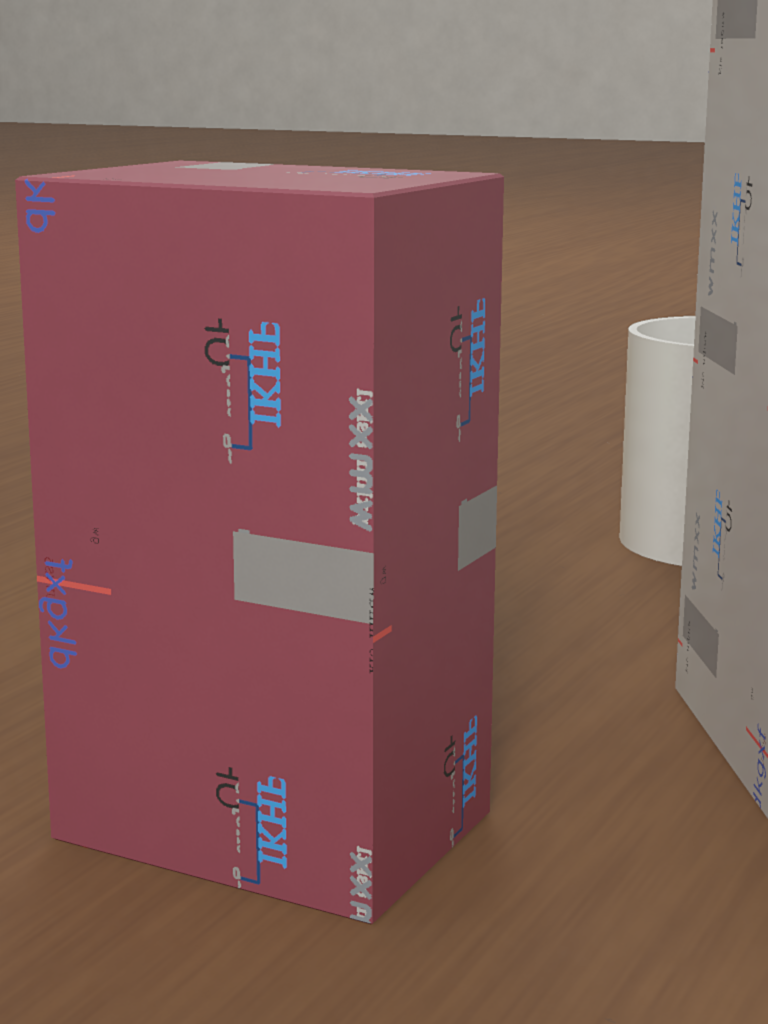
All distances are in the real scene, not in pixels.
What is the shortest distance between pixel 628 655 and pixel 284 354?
0.236m

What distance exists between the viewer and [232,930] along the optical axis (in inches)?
14.90

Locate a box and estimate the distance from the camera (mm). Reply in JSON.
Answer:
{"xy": [266, 516], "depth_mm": 367}

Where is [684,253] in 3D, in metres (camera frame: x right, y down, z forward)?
(0.295, -0.254, 1.635)

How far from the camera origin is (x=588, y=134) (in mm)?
3705

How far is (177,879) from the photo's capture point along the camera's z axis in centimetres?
40.2

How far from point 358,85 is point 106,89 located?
732mm

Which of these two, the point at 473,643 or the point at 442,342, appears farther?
the point at 473,643

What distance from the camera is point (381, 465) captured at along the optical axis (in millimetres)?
354

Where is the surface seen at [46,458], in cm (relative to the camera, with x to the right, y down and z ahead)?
(-7.9, -1.3, 39.2)

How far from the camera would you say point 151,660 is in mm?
392

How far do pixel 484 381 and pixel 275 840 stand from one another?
119 millimetres

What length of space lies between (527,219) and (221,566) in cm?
163.1

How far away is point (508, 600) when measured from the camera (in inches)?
23.83

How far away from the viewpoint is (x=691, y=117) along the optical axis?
359.1cm

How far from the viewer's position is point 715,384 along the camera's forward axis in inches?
18.54

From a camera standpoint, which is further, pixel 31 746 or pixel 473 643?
pixel 31 746
